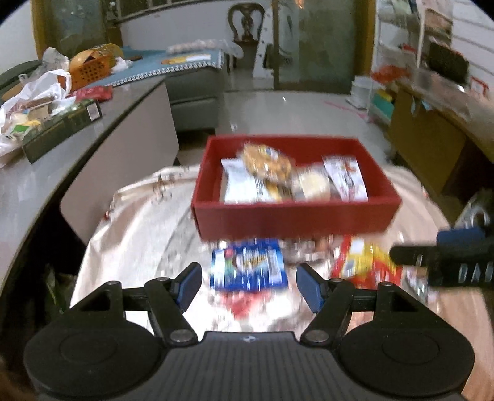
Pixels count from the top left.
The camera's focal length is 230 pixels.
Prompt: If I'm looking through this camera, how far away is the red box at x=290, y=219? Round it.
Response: I'd estimate 0.28 m.

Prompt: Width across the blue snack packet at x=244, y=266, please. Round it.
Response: It's about 0.09 m across.

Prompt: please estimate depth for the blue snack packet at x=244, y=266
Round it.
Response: Estimated at 0.27 m.

